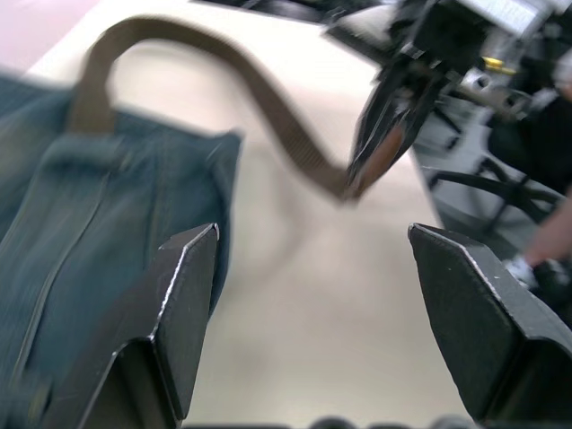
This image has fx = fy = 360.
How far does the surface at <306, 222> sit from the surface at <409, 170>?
12.6 cm
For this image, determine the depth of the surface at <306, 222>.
27.3 cm
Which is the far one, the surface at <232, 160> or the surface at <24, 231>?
the surface at <232, 160>
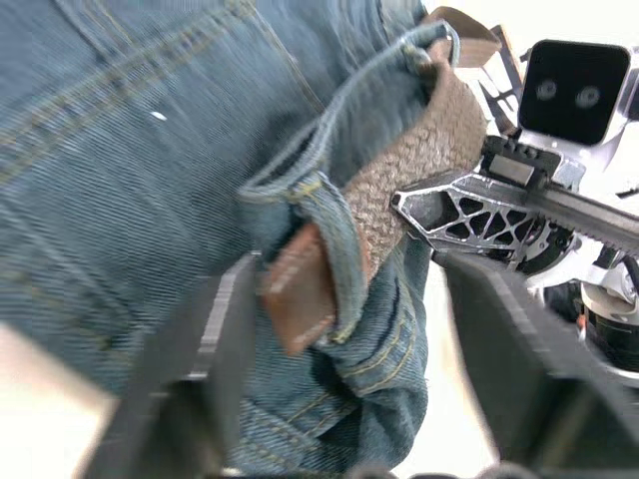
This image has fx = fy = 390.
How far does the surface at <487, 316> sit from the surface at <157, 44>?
12.6 cm
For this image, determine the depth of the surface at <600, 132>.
16.1 cm
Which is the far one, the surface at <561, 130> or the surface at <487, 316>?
the surface at <561, 130>
